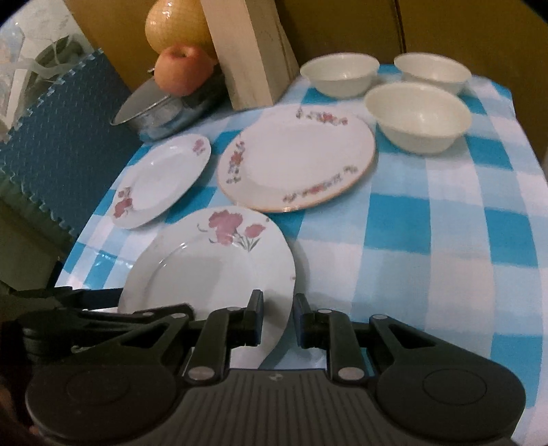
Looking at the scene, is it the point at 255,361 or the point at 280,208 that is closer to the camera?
the point at 255,361

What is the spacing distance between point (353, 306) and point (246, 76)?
0.34 meters

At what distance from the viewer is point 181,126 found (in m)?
0.39

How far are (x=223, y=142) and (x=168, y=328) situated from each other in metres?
0.30

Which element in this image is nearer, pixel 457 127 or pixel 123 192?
pixel 457 127

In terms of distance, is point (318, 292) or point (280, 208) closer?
point (318, 292)

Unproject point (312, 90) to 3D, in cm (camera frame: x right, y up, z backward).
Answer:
(5.8, 23.1, -34.8)

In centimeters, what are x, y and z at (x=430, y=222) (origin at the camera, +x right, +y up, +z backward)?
(12.6, 1.3, -18.1)

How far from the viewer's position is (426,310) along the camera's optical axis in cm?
14.9

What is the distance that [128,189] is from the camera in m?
0.34

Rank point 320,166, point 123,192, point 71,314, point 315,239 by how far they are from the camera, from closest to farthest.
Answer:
point 71,314 → point 315,239 → point 320,166 → point 123,192

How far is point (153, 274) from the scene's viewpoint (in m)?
0.21

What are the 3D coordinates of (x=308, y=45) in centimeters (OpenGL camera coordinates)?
(6.0, 36.1, -37.5)

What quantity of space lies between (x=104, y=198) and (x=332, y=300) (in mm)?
421

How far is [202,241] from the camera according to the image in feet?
0.70

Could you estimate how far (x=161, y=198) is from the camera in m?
0.30

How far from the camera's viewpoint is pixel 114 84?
615mm

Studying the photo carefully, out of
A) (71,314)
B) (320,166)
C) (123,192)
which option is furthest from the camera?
(123,192)

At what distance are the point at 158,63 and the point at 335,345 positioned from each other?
14.41 inches

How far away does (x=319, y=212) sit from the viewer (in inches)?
8.71

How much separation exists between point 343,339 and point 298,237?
0.471 feet

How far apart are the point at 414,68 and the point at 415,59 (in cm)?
1.8

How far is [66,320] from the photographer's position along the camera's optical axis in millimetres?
100
